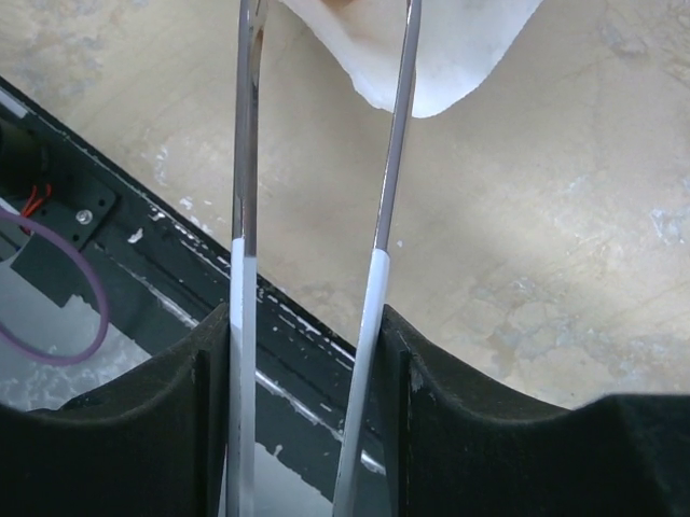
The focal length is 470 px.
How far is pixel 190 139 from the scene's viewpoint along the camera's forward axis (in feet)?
1.400

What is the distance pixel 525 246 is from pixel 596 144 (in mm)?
109

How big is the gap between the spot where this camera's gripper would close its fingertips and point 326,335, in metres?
0.269

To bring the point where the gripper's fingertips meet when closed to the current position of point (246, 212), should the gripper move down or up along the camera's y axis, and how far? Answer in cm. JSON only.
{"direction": "up", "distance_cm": 3.2}

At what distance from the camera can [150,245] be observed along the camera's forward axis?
417mm

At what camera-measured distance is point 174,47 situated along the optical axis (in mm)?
433

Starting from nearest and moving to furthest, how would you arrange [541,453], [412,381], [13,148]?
[541,453]
[412,381]
[13,148]

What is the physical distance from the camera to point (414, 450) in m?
0.088

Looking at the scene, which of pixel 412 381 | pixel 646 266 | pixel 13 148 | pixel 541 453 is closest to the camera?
pixel 541 453

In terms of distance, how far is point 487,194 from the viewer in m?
0.420

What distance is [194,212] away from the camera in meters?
0.422

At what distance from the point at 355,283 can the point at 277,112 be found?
0.567ft

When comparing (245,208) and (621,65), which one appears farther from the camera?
(621,65)

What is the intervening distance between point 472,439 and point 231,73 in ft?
1.439

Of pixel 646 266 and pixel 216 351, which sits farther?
pixel 646 266

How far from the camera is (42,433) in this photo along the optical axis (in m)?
0.041

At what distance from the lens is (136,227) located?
0.418 meters

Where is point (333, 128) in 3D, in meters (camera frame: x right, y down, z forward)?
(-0.011, -0.118, 0.426)

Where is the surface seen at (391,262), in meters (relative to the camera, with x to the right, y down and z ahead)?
(0.040, 0.003, 0.417)

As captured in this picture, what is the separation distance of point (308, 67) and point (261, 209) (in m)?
0.139

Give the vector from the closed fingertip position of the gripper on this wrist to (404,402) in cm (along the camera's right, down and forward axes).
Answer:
(2.5, 1.1, -5.4)

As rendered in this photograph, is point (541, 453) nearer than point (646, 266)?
Yes

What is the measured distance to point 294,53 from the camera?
1.414 feet

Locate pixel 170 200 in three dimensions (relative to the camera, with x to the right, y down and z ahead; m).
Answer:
(-0.163, -0.054, 0.423)

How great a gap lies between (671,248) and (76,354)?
534mm

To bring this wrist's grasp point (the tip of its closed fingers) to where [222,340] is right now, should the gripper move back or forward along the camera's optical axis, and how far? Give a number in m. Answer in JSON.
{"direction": "back", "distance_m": 0.036}

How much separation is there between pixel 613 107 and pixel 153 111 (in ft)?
1.366
